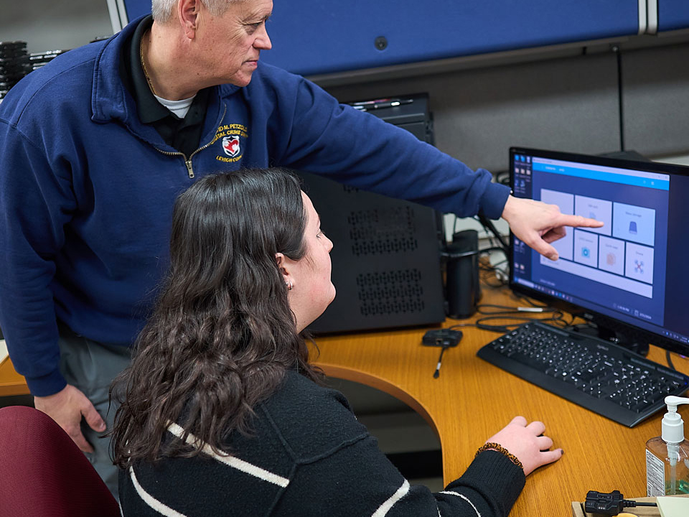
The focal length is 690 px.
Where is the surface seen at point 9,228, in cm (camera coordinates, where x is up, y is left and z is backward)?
(5, 56, -115)

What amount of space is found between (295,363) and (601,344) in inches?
26.7

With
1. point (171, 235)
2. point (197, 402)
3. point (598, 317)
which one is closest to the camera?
point (197, 402)

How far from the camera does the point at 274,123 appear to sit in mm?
1349

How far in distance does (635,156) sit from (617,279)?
0.47 m

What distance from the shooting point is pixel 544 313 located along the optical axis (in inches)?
61.3

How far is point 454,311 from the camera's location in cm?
158

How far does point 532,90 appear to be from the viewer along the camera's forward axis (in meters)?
1.79

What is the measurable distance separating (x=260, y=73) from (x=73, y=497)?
2.69 ft

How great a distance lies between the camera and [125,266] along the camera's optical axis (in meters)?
1.24

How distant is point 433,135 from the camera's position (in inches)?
68.2

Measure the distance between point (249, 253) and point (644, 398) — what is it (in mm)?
699

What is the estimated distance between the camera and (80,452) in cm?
95

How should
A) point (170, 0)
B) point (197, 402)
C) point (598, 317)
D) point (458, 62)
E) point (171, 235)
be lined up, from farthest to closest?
1. point (458, 62)
2. point (598, 317)
3. point (170, 0)
4. point (171, 235)
5. point (197, 402)

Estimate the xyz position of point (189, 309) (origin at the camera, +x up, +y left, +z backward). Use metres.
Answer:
(-0.07, 0.20, -0.87)

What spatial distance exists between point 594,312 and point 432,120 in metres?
0.69

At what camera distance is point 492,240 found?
1.91m

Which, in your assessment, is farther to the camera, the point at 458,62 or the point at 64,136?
the point at 458,62

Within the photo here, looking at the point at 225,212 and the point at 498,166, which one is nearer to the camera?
the point at 225,212

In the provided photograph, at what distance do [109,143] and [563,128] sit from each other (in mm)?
1183

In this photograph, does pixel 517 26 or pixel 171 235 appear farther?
pixel 517 26

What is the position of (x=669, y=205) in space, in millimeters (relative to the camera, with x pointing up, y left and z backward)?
(88, -533, -1126)

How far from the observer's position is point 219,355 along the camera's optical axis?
83cm
